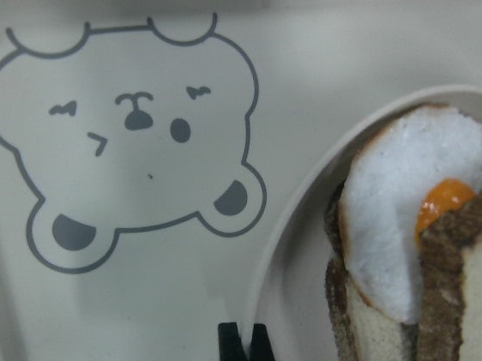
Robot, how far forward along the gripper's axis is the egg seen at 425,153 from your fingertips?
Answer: About 0.9 centimeters
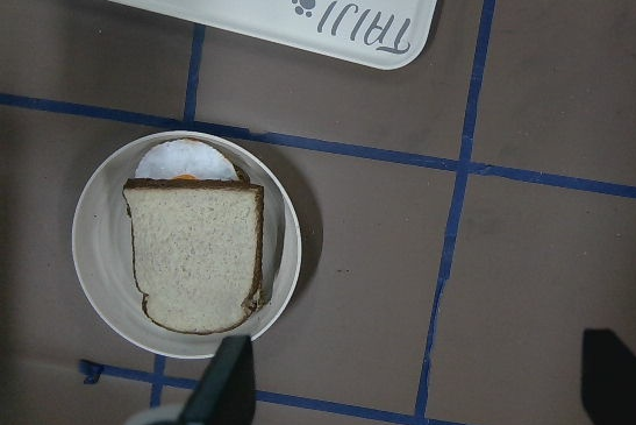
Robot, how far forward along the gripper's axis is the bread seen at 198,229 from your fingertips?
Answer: About 28.5 centimeters
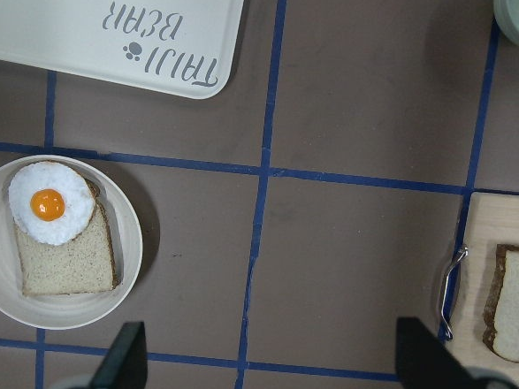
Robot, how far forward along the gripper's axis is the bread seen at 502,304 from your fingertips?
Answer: About 29.2 centimeters
